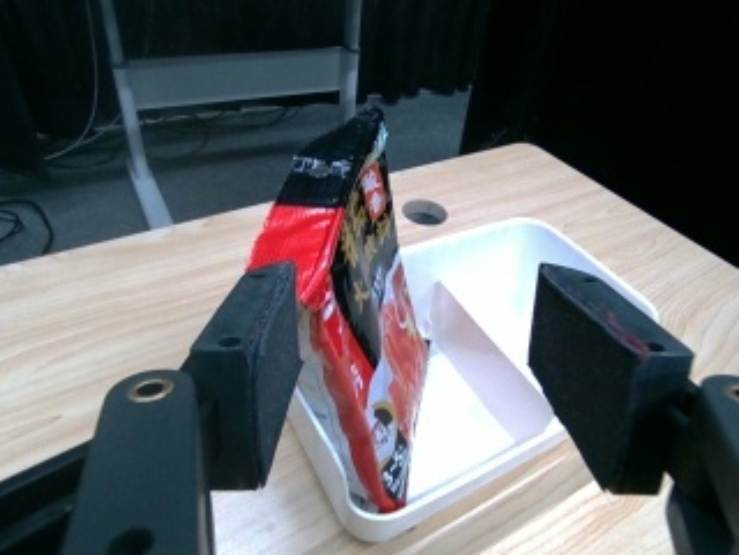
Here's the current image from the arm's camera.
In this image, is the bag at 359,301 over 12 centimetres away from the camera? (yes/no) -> Yes
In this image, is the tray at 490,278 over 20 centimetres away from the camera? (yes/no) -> Yes
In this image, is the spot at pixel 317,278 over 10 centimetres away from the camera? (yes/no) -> Yes
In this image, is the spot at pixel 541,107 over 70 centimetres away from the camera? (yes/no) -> Yes
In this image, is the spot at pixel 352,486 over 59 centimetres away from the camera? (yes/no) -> No
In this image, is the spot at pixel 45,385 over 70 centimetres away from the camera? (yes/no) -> No
